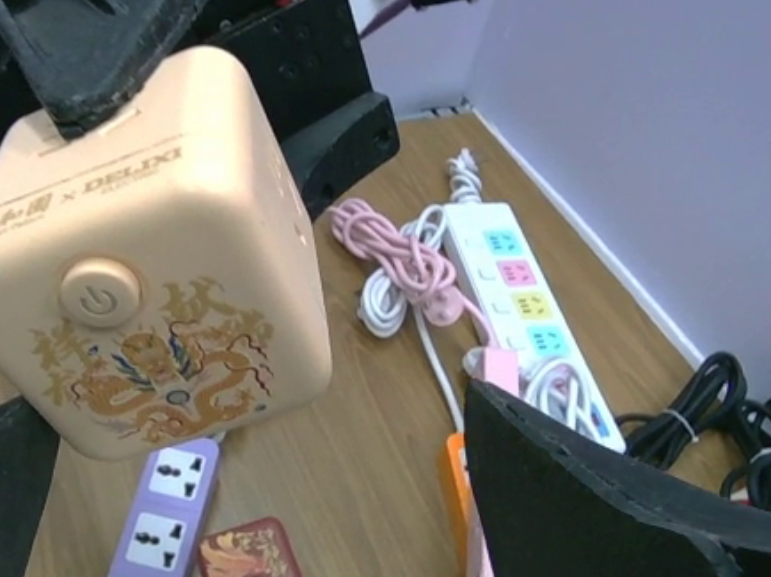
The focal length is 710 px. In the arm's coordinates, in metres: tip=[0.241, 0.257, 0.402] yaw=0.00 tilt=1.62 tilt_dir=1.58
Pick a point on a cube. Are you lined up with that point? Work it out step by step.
Cube: pixel (148, 279)
Where the gripper would land if it went straight down: (259, 401)
Gap right in the picture ≈ -0.022 m
Gap up in the picture ≈ -0.007 m, ignoring height (the point only appears above the landing spot because of the viewpoint)
Picture right, in the arm's axes = (cos(yaw), sin(yaw)) = (cos(0.00), sin(0.00)) = (1.000, 0.000)
Picture up, in the arm's axes = (-sin(yaw), cos(yaw)) = (0.000, 1.000)
Move = gap right × picture right + gap up × picture up = -0.022 × (1.000, 0.000) + (-0.007) × (0.000, 1.000) = (-0.022, -0.007) m
New position = tip + move = (0.241, 0.257) + (-0.022, -0.007) = (0.219, 0.250) m
Distance to move = √((-0.022)² + (-0.007)²) = 0.023 m
Lined up (within 0.02 m)? 0.023 ≥ 0.02, so no
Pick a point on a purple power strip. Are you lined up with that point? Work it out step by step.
Purple power strip: pixel (148, 572)
Where the gripper would land if it went straight down: (259, 401)
Gap right in the picture ≈ -0.043 m
Gap up in the picture ≈ 0.100 m, ignoring height (the point only appears below the landing spot because of the viewpoint)
Picture right, in the arm's axes = (cos(yaw), sin(yaw)) = (cos(0.00), sin(0.00)) = (1.000, 0.000)
Picture up, in the arm's axes = (-sin(yaw), cos(yaw)) = (0.000, 1.000)
Move = gap right × picture right + gap up × picture up = -0.043 × (1.000, 0.000) + 0.100 × (0.000, 1.000) = (-0.043, 0.100) m
New position = tip + move = (0.241, 0.257) + (-0.043, 0.100) = (0.198, 0.357) m
Distance to move = √((-0.043)² + 0.100²) = 0.109 m
Lined up (within 0.02 m)? 0.109 ≥ 0.02, so no
